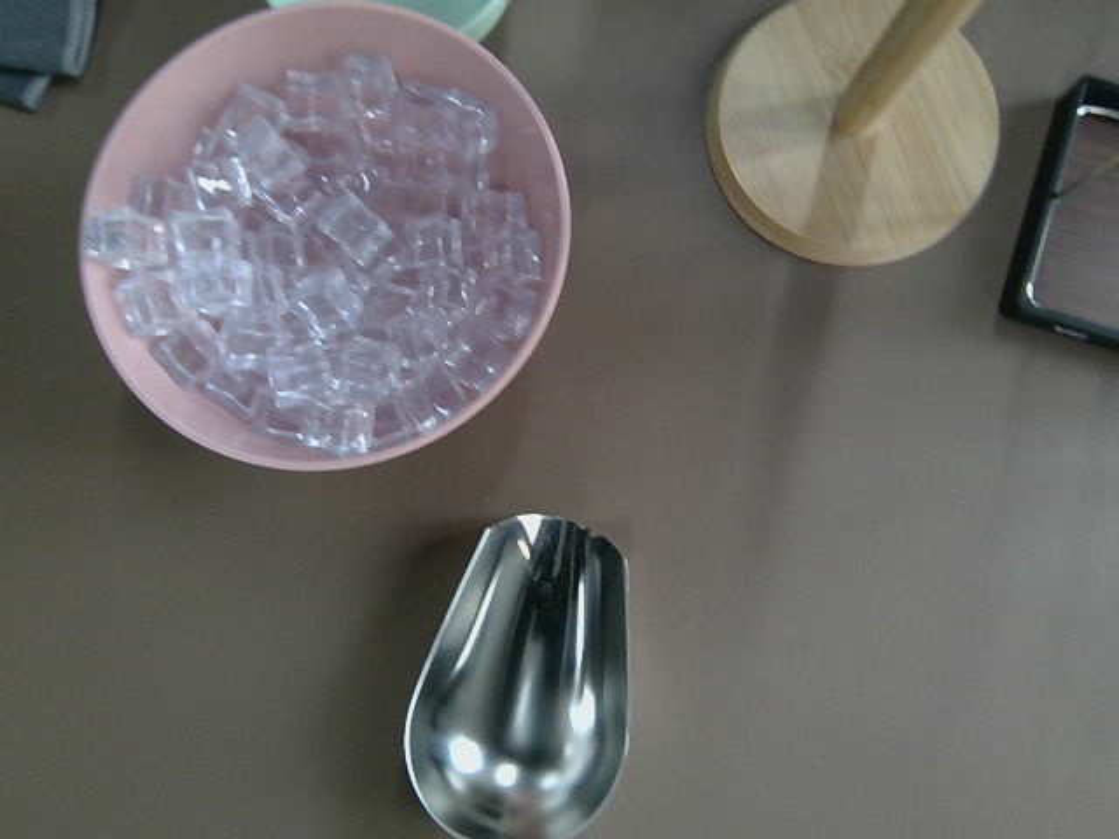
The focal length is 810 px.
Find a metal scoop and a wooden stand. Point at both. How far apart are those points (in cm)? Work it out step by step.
Metal scoop: at (520, 701), depth ≈ 36.9 cm
Wooden stand: at (855, 130), depth ≈ 41.1 cm
Offset in the image plane ≈ 32.3 cm
Depth offset = 41.1 - 36.9 = 4.2 cm
Total distance = sqrt(offset in the image plane^2 + depth offset^2) = sqrt(32.3^2 + 4.2^2) = 32.6 cm
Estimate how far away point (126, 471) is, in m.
0.412
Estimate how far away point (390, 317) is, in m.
0.365
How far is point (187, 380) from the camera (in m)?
0.350
